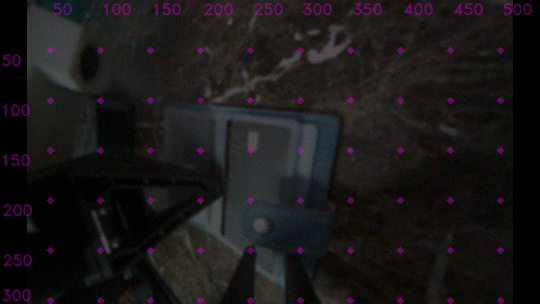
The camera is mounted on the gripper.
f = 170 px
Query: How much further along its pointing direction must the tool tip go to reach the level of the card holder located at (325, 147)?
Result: About 17 millimetres.
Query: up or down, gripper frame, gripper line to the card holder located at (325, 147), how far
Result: Up 53 millimetres.
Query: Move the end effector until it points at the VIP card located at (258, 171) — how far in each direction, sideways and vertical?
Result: Left 5 millimetres, up 31 millimetres.
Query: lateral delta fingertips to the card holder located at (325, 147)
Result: Right 30 millimetres.
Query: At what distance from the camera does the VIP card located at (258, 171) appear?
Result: About 109 millimetres.
